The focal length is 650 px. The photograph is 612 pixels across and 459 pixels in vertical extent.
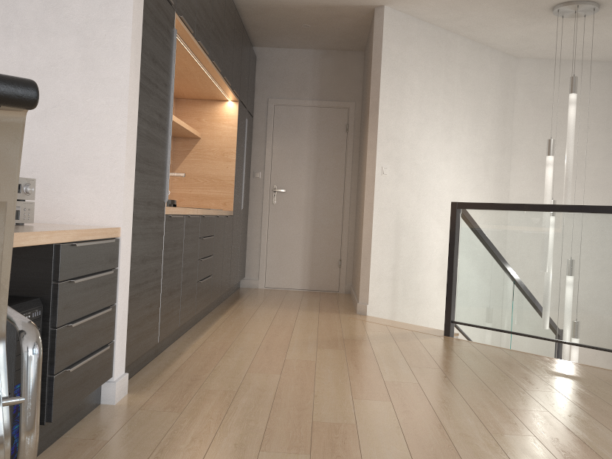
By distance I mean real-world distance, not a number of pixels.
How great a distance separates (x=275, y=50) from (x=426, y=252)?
2.86 metres

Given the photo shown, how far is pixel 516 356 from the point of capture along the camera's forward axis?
429 cm

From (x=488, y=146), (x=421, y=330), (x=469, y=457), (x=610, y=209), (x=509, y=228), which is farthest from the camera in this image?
(x=488, y=146)

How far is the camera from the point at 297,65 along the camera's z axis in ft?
23.9

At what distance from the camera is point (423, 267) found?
6.24 metres

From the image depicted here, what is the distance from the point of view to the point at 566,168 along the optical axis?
536 centimetres

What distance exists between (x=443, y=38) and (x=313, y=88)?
1.62 metres

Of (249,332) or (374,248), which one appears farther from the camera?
(374,248)

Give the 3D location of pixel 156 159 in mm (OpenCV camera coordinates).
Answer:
(-749, -353, 3257)

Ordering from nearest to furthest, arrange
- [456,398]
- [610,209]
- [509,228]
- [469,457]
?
[469,457] < [456,398] < [610,209] < [509,228]

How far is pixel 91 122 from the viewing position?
2751 mm

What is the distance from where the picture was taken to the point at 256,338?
440 cm

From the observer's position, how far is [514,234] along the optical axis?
14.9 feet

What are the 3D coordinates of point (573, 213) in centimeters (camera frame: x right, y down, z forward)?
(173, -10, 424)

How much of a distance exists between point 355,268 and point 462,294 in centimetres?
199

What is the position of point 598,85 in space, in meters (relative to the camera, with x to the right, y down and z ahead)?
(3.20, -1.57, 7.20)

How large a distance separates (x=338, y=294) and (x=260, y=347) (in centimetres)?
319

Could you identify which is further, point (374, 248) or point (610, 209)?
point (374, 248)

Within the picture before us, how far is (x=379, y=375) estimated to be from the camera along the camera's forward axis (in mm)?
3537

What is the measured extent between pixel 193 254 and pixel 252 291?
2776 millimetres

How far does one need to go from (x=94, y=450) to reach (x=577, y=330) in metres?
3.15

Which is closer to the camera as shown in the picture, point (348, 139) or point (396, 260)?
point (396, 260)

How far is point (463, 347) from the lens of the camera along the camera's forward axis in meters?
4.47
